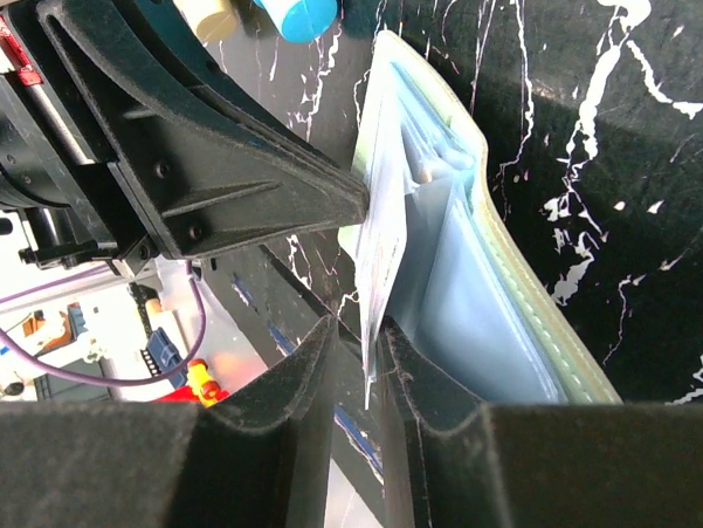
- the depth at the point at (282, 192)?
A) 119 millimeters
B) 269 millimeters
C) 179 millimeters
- C
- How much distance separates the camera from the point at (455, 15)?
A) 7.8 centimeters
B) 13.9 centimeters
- B
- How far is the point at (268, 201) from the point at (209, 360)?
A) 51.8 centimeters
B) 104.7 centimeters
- A
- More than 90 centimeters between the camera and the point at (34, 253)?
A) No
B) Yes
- A
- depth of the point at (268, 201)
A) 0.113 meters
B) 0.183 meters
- B
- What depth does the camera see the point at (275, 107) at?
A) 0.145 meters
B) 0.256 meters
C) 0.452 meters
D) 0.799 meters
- B
